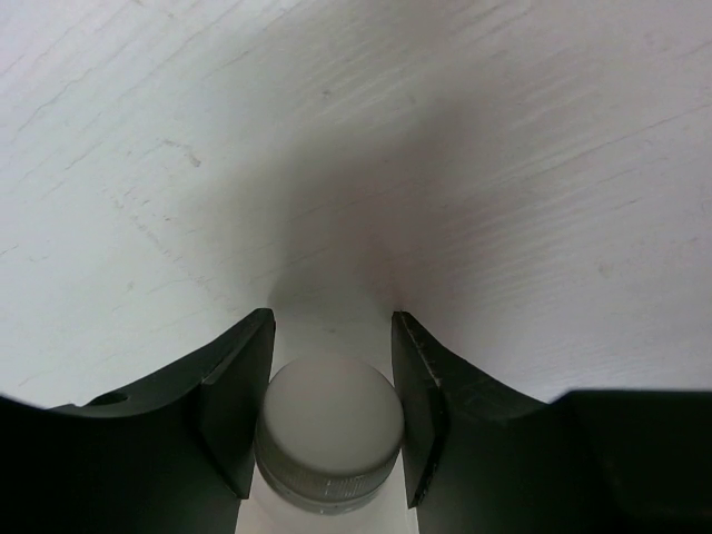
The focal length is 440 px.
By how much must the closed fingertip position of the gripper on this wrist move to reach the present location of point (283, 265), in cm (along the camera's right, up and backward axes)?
(-1.6, 1.9, 1.1)

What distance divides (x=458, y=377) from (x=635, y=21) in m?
0.085

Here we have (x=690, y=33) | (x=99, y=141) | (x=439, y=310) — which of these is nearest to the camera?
(x=690, y=33)

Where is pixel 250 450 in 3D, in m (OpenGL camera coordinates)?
(-0.027, -0.048, -0.115)

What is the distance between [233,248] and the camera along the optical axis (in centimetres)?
13.6

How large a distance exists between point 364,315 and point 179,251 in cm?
6.4

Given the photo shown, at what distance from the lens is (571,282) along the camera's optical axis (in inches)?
5.21

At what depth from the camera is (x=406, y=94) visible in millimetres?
105

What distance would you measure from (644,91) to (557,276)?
5.4 cm

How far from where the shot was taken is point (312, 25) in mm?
98

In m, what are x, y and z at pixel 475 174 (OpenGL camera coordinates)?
(0.033, 0.026, -0.115)

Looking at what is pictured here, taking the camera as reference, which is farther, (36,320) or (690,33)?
(36,320)

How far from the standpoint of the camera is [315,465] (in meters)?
0.100

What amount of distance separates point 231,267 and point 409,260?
0.187ft

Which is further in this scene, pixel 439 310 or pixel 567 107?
pixel 439 310

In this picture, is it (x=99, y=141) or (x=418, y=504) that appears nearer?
(x=418, y=504)

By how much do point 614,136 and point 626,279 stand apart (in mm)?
47

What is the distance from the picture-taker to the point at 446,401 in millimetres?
73

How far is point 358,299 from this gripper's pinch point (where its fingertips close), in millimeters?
12

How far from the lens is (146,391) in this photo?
7.8cm

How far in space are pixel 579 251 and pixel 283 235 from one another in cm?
8.7

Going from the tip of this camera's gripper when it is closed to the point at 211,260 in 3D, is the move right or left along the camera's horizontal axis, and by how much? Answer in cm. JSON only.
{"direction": "left", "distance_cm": 4.0}

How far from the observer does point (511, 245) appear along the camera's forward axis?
12.7cm

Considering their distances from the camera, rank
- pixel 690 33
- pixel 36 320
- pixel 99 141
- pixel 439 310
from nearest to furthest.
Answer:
pixel 690 33 → pixel 99 141 → pixel 439 310 → pixel 36 320

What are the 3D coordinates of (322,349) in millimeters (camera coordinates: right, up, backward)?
(-11, -28, -158)

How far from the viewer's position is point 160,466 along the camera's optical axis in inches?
2.50

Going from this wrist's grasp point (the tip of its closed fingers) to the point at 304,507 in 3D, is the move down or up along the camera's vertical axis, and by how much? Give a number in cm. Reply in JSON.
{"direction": "down", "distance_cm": 4.0}
